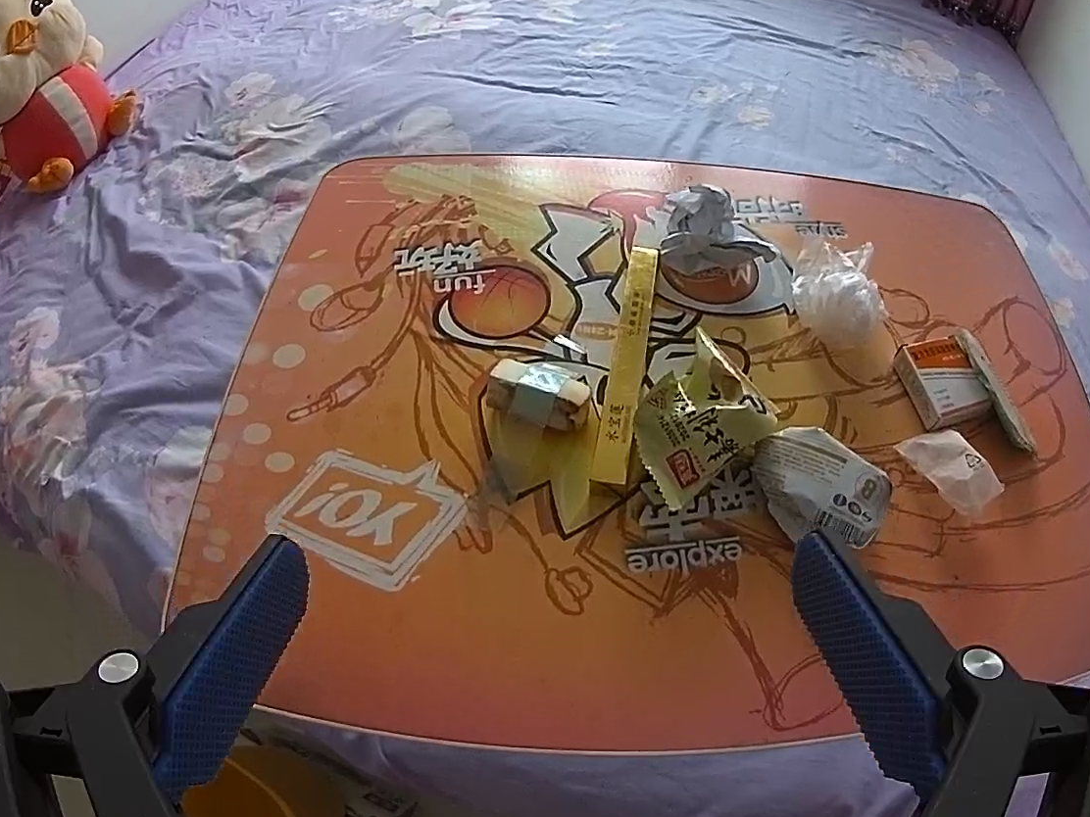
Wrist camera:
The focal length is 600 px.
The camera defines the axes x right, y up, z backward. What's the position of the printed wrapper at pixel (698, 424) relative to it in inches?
(2.5, -1.0, -10.2)
